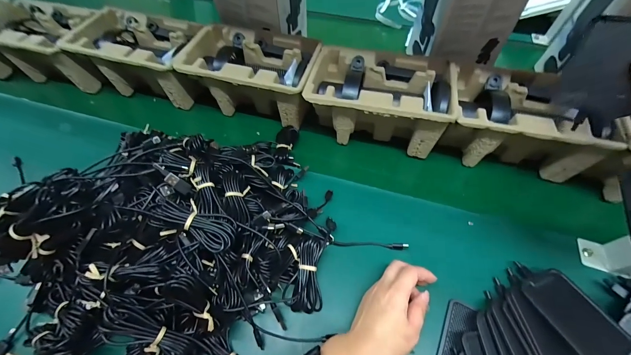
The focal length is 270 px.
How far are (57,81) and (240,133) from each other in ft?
1.36

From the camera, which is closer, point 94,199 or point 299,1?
point 94,199

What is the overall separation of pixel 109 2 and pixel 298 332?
1413mm

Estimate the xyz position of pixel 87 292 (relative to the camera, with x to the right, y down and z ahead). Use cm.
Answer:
(-25.0, 12.6, 29.6)

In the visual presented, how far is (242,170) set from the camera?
402 millimetres

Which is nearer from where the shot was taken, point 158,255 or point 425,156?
point 158,255

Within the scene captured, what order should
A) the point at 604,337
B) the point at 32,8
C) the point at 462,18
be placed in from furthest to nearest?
the point at 32,8 → the point at 462,18 → the point at 604,337

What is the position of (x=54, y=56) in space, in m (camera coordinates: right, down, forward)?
(-0.482, -0.223, 0.498)

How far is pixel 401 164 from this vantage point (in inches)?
20.25

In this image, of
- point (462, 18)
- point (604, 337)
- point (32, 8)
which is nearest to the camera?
point (604, 337)

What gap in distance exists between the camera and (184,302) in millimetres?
261

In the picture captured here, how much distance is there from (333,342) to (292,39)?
47.9cm

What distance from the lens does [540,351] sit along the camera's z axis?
291mm

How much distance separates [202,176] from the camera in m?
0.34

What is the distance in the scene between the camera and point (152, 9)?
115.9 centimetres

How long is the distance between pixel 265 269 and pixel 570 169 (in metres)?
0.48

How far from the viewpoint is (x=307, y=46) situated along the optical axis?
49.0 cm

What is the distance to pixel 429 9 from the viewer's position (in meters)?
0.52

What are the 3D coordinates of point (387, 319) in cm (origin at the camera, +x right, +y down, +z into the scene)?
(7.4, 14.5, 27.5)

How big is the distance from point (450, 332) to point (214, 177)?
0.35 metres

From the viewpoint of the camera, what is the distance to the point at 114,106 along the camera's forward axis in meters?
0.59

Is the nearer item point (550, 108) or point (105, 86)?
point (550, 108)
